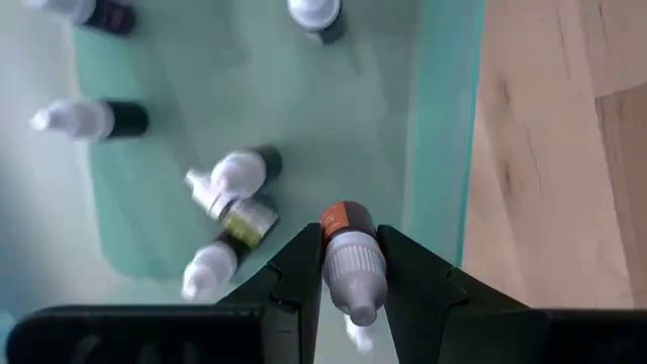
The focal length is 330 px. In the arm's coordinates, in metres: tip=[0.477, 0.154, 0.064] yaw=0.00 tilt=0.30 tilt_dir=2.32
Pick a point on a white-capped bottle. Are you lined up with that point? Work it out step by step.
White-capped bottle: pixel (327, 18)
Going straight down, the gripper lands at: (356, 242)
Offset right in the image ≈ -0.017 m
Offset up in the image ≈ 0.085 m
Image right, in the arm's axes = (cos(yaw), sin(yaw)) = (cos(0.00), sin(0.00)) = (1.000, 0.000)
Image up, in the arm's axes = (-sin(yaw), cos(yaw)) = (0.000, 1.000)
Move = offset right × image right + offset up × image up = -0.017 × (1.000, 0.000) + 0.085 × (0.000, 1.000) = (-0.017, 0.085) m
Target = tip + move = (0.477, 0.154) + (-0.017, 0.085) = (0.460, 0.239) m
Length of the move = √((-0.017)² + 0.085²) = 0.087 m
Lined up (within 0.02 m)? 0.087 ≥ 0.02, so no
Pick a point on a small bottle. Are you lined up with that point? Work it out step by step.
Small bottle: pixel (93, 120)
Going straight down, the gripper lands at: (356, 242)
Offset right in the image ≈ -0.113 m
Offset up in the image ≈ 0.042 m
Image right, in the arm's axes = (cos(yaw), sin(yaw)) = (cos(0.00), sin(0.00)) = (1.000, 0.000)
Image up, in the arm's axes = (-sin(yaw), cos(yaw)) = (0.000, 1.000)
Move = offset right × image right + offset up × image up = -0.113 × (1.000, 0.000) + 0.042 × (0.000, 1.000) = (-0.113, 0.042) m
Target = tip + move = (0.477, 0.154) + (-0.113, 0.042) = (0.364, 0.196) m
Length of the move = √((-0.113)² + 0.042²) = 0.121 m
Lined up (within 0.02 m)? 0.121 ≥ 0.02, so no
